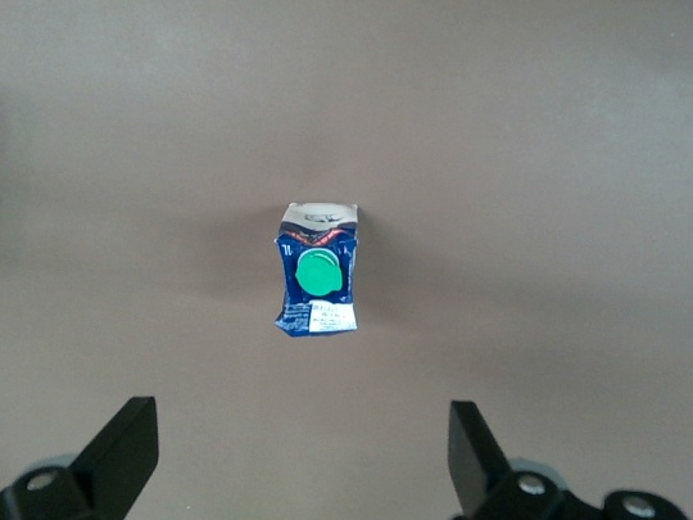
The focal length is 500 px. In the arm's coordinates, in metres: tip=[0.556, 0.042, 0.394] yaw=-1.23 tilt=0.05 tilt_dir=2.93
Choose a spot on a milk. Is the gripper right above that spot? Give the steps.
Milk: pixel (318, 270)
Spot straight below the gripper: (330, 271)
Gap right in the picture ≈ -0.008 m
Gap up in the picture ≈ 0.001 m
Picture right, in the arm's axes = (cos(yaw), sin(yaw)) = (cos(-1.23), sin(-1.23)) = (0.334, -0.942)
Picture up, in the arm's axes = (-sin(yaw), cos(yaw)) = (0.942, 0.334)
Move = gap right × picture right + gap up × picture up = -0.008 × (0.334, -0.942) + 0.001 × (0.942, 0.334) = (-0.002, 0.008) m
Goal = tip + move = (0.556, 0.042) + (-0.002, 0.008) = (0.554, 0.050) m
Distance to move = √((-0.002)² + 0.008²) = 0.008 m
Lined up (within 0.02 m)? 0.008 < 0.02, so yes
